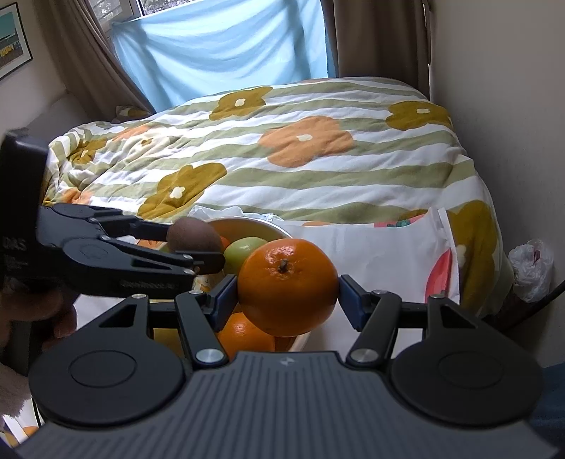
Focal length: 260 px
> Guess how far pixel (x=394, y=196) is from the lens. No need to be exact.
54 cm
> Tell me the distance from the viewpoint to the striped quilt near (x=317, y=169). No need to be exact.
67 cm
> Who's farther from the camera here, pixel (x=173, y=67) or the white cloth near (x=381, y=254)?
pixel (x=173, y=67)
> closest to cam between pixel (x=338, y=249) and pixel (x=398, y=134)?
pixel (x=338, y=249)
> What depth would a depth sensor at the camera report for pixel (x=236, y=267)? No need to be exact.
23 cm
> Report the point-to-point distance between pixel (x=181, y=23) and the striped quilt near (x=317, y=169). No need to be exact.
129 cm
> How far away does pixel (x=178, y=16) sit from the point where this was shot? No need to be exact.
108 cm
